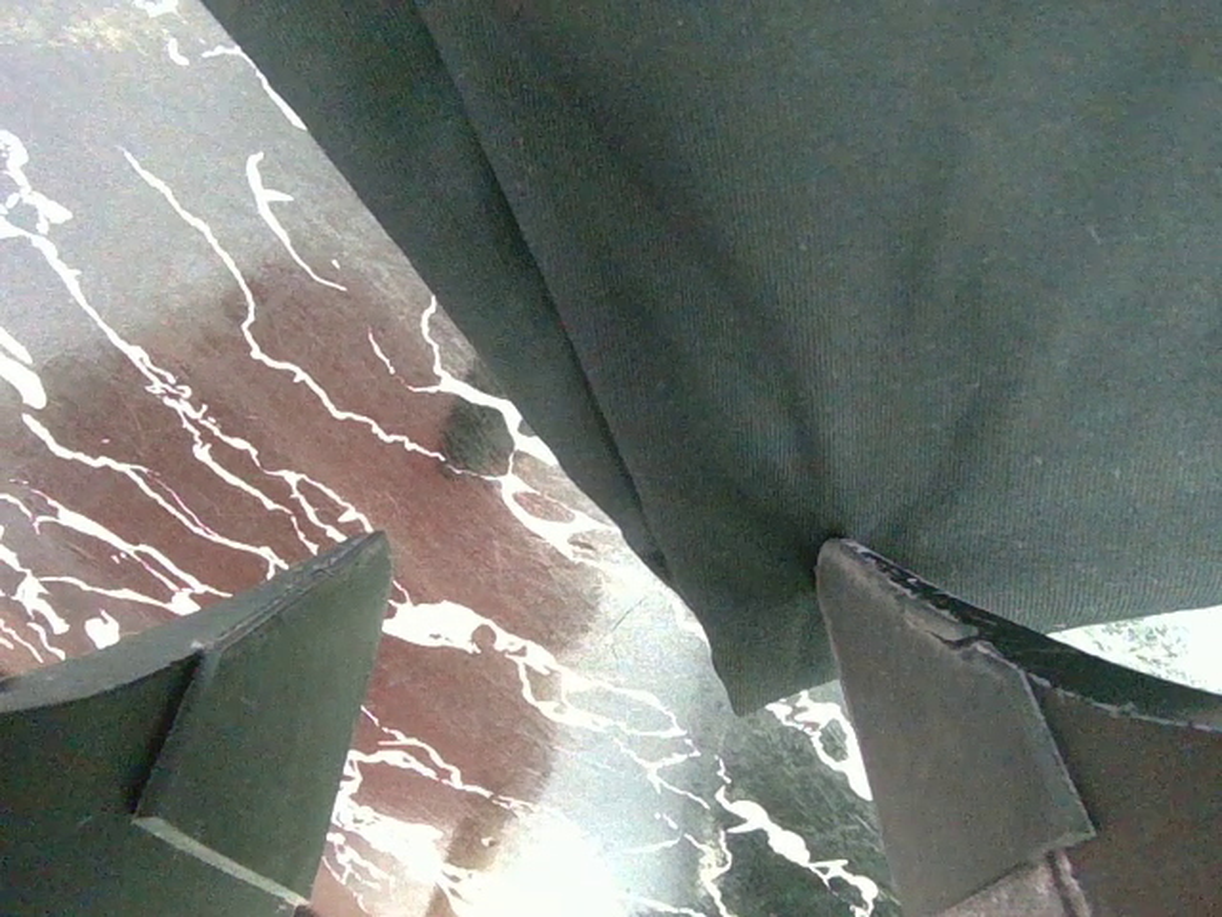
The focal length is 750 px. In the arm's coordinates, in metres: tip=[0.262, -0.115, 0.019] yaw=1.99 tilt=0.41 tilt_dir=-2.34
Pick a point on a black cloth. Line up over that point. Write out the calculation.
Black cloth: pixel (816, 272)
Where the gripper would land: (615, 526)
Gap right in the picture ≈ 0.035 m
Gap up in the picture ≈ 0.056 m
Picture right, in the arm's axes = (cos(yaw), sin(yaw)) = (cos(1.99), sin(1.99)) = (-0.407, 0.913)
Picture up, in the arm's axes = (-sin(yaw), cos(yaw)) = (-0.913, -0.407)
Move = gap right * picture right + gap up * picture up = 0.035 * (-0.407, 0.913) + 0.056 * (-0.913, -0.407) = (-0.065, 0.009) m
New position = tip + move = (0.262, -0.115) + (-0.065, 0.009) = (0.197, -0.106) m
Distance to move = sqrt((-0.065)^2 + 0.009^2) = 0.066 m
Lined up before moving (within 0.02 m)? 0.066 >= 0.02, so no
